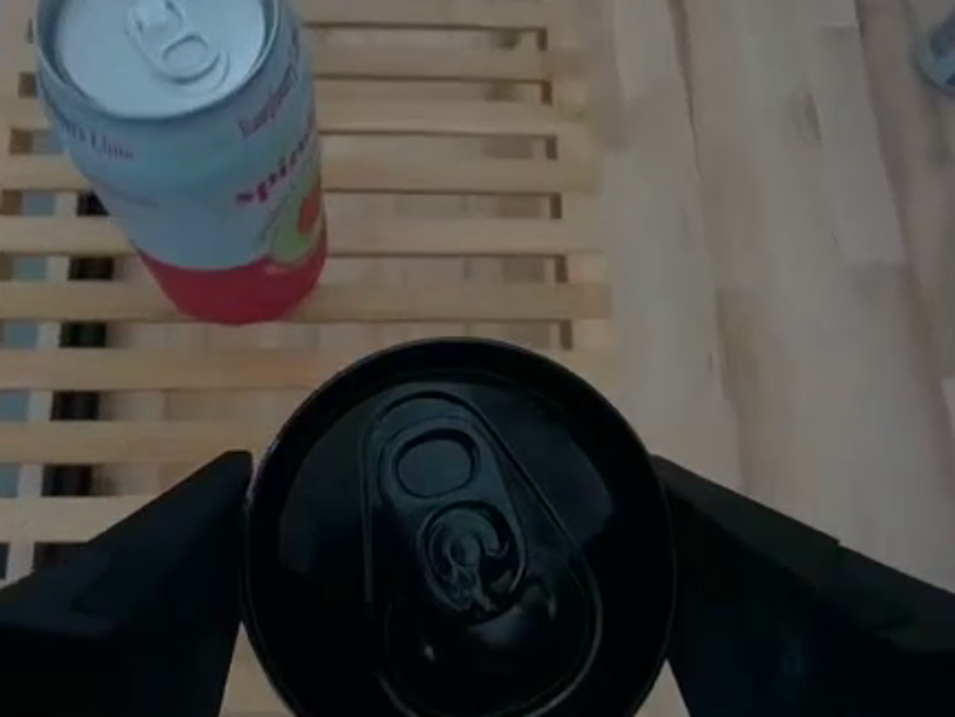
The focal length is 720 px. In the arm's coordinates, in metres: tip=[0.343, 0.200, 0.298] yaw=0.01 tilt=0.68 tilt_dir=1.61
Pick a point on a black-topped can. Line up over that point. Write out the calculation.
Black-topped can: at (460, 587)
Spot straight below the gripper: (460, 494)
Offset right in the picture: about -0.001 m
Offset up in the picture: about -0.014 m
Picture right, in the arm's axes = (cos(yaw), sin(yaw)) = (cos(0.01), sin(0.01)) = (1.000, 0.010)
Picture up, in the arm's axes = (-sin(yaw), cos(yaw)) = (-0.010, 1.000)
Move = offset right * picture right + offset up * picture up = -0.001 * (1.000, 0.010) + (-0.014) * (-0.010, 1.000) = (-0.001, -0.014) m
Goal = tip + move = (0.343, 0.200) + (-0.001, -0.014) = (0.342, 0.186) m
Length of the move = sqrt((-0.001)^2 + (-0.014)^2) = 0.014 m
Already lined up (within 0.02 m)? 0.014 < 0.02, so yes
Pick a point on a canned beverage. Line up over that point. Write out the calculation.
Canned beverage: at (175, 56)
Spot straight below the gripper: (460, 494)
Offset right in the picture: about -0.058 m
Offset up in the picture: about 0.099 m
Picture right, in the arm's axes = (cos(yaw), sin(yaw)) = (cos(0.01), sin(0.01)) = (1.000, 0.010)
Picture up, in the arm's axes = (-sin(yaw), cos(yaw)) = (-0.010, 1.000)
Move = offset right * picture right + offset up * picture up = -0.058 * (1.000, 0.010) + 0.099 * (-0.010, 1.000) = (-0.059, 0.098) m
Goal = tip + move = (0.343, 0.200) + (-0.059, 0.098) = (0.284, 0.298) m
Length of the move = sqrt((-0.059)^2 + 0.098^2) = 0.114 m
Already lined up (within 0.02 m)? 0.114 >= 0.02, so no
